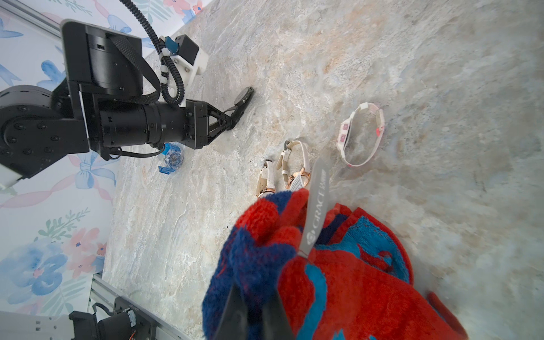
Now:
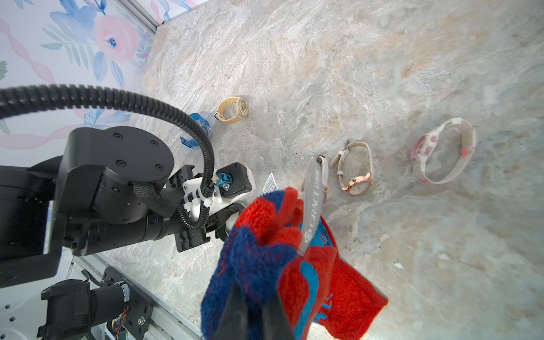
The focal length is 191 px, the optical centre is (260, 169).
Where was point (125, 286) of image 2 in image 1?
[131, 313]
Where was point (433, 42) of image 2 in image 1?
[344, 36]
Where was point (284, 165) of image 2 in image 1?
[242, 174]
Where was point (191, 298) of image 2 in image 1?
[184, 313]
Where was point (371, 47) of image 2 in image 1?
[297, 51]
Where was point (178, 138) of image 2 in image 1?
[157, 169]
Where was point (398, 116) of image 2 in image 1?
[325, 110]
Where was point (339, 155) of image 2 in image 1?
[281, 156]
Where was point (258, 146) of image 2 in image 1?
[220, 161]
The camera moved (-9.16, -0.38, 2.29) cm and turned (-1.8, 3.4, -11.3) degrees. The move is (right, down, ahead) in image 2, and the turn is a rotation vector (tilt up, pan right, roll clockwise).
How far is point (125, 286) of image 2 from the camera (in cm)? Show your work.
Same point in image 1: (131, 313)
Lens distortion: small, but non-square pixels can throw off triangulation
Depth by eye ≈ 41.3 cm
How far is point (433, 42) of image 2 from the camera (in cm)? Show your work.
Same point in image 1: (344, 36)
Lens distortion: small, but non-square pixels can throw off triangulation
Depth by eye ≈ 25.1 cm
